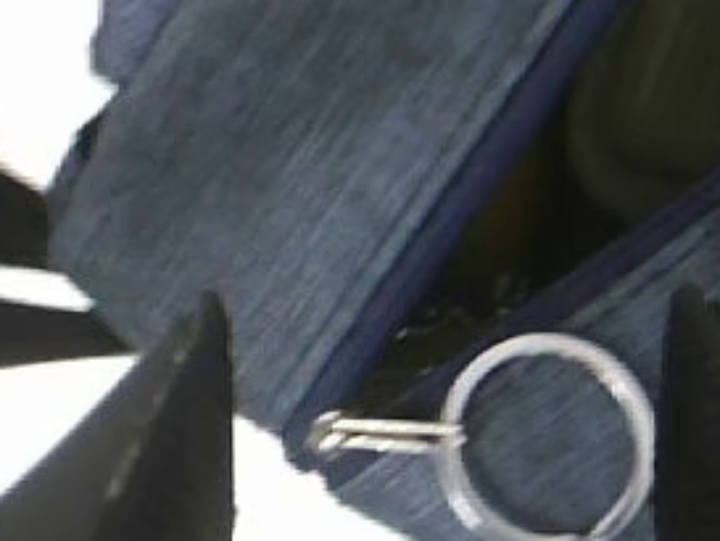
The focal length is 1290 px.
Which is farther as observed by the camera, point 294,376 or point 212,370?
point 294,376

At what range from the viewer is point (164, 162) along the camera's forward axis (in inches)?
7.69

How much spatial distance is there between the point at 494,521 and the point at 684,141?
9.9cm

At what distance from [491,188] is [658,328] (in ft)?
0.108

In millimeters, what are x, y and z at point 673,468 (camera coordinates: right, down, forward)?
(27, 17, 114)

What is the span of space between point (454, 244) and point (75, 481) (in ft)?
0.390

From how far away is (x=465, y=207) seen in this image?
7.81 inches

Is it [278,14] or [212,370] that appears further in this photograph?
[278,14]

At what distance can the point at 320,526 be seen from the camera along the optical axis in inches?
16.80

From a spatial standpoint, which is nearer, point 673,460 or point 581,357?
point 673,460

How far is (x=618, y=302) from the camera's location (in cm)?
19.1

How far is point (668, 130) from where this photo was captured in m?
0.265

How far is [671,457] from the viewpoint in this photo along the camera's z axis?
114 millimetres

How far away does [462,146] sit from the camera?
0.193 metres

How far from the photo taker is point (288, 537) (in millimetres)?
434

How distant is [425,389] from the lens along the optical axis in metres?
0.206

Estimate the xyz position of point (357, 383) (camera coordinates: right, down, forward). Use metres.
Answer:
(0.000, 0.018, 0.213)

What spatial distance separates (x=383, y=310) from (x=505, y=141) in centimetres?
3.4

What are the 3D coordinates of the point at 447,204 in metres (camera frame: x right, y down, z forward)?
(0.013, -0.010, 0.198)

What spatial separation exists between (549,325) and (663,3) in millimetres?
99

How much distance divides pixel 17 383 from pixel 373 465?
13.68 inches
